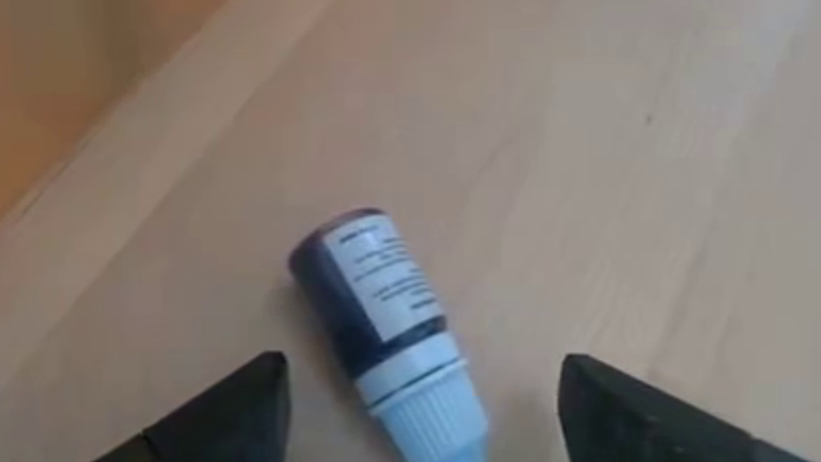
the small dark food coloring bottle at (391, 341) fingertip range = 1.7 centimetres.
